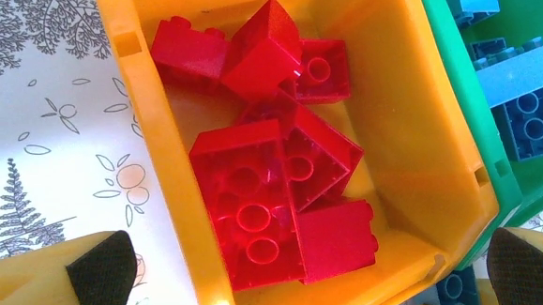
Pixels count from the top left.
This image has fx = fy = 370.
The horizontal offset in the image from the tool tip to the green bin @ x=455, y=61 is 62 mm to the right.
Depth-wise, along the approach, the green bin @ x=455, y=61 lies in front of the fingers by 79 mm.
